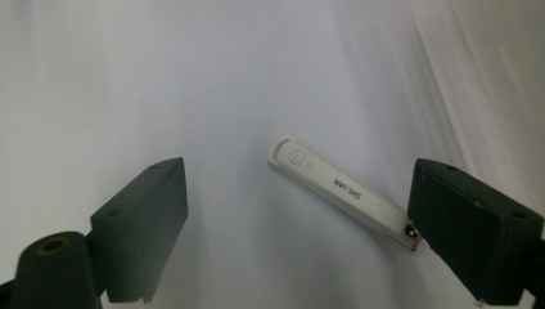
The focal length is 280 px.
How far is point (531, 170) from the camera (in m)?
0.118
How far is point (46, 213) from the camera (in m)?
0.140
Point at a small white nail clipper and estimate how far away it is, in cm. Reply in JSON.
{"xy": [343, 192], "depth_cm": 11.5}
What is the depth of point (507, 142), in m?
0.122
